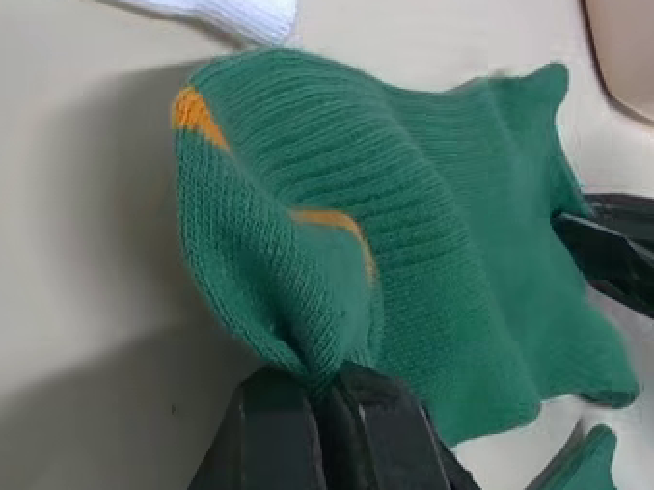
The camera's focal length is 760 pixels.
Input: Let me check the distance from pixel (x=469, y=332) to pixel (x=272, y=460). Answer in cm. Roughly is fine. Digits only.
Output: 8
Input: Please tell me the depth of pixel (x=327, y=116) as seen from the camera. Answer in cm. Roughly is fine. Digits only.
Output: 12
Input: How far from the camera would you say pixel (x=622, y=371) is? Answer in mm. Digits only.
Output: 224
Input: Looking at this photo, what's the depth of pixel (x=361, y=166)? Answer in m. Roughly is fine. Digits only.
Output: 0.12
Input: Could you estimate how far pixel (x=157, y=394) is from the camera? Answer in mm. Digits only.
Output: 108
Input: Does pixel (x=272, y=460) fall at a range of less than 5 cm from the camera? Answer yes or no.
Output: No
